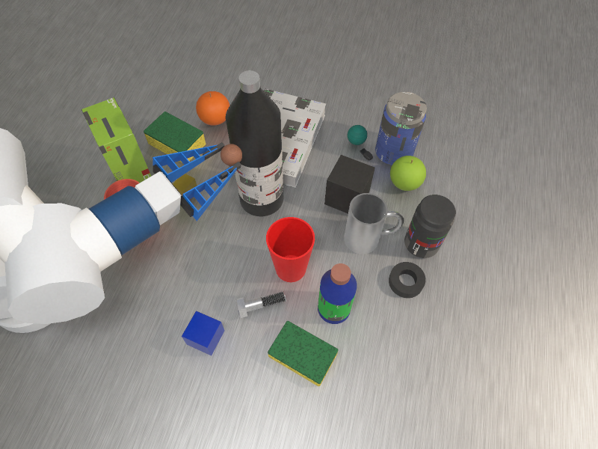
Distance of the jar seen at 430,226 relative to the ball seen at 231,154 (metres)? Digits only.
0.349

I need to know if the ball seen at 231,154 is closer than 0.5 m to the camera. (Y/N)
N

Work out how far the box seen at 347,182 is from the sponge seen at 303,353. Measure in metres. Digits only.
0.315

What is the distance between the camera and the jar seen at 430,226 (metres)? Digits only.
0.805

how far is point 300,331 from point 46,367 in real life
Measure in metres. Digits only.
0.420

